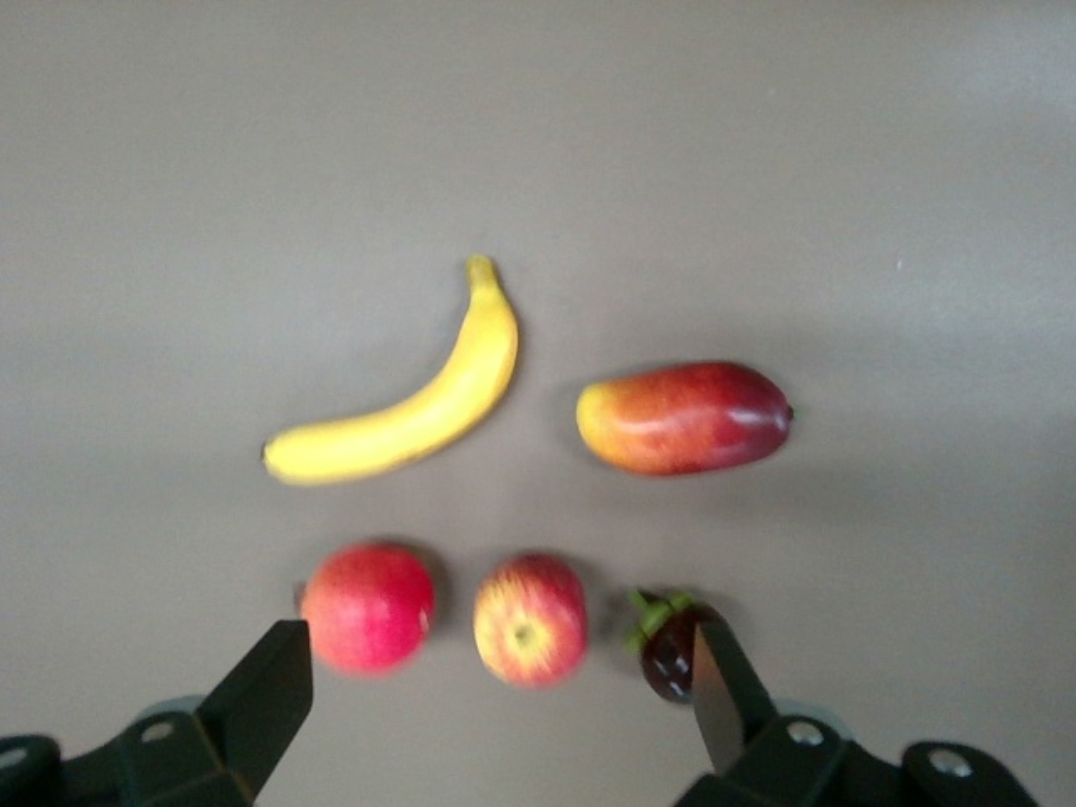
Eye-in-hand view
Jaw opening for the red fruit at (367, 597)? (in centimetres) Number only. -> 7.7
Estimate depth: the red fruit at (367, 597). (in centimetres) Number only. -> 37.8
